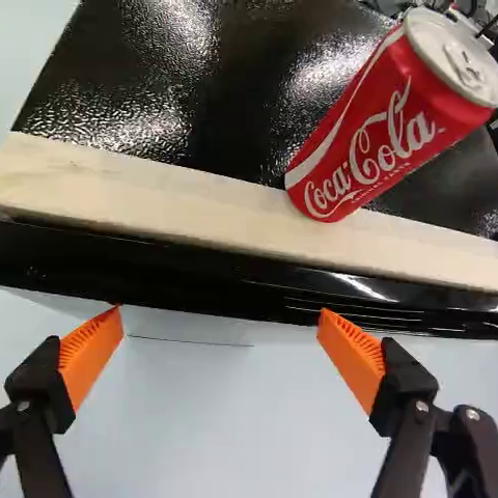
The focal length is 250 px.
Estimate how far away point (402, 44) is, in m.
0.106
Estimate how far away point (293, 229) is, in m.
0.184
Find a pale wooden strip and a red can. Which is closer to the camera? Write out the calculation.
Pale wooden strip: at (43, 178), depth ~ 15.8 cm
Red can: at (431, 83), depth ~ 10.3 cm
Depths: 10.3 < 15.8
Closer: red can
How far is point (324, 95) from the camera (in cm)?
25.4
